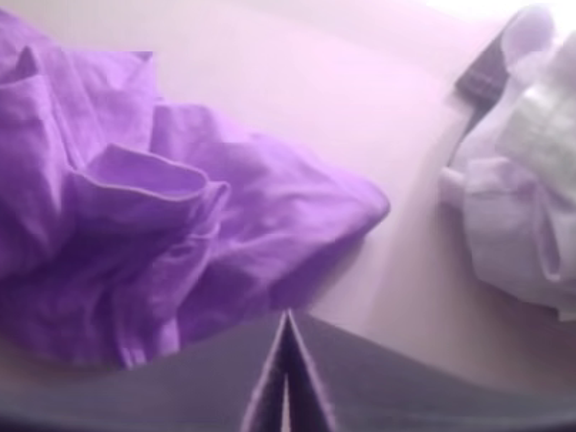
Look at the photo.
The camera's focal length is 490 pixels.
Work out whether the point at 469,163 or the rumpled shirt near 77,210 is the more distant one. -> The point at 469,163
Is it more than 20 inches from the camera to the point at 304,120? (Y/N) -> N
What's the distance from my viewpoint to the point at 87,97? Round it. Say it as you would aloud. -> Eleven inches
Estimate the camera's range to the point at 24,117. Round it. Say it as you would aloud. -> Nine inches
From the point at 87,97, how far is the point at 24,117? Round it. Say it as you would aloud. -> Two inches
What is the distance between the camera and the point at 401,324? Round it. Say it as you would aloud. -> Eleven inches
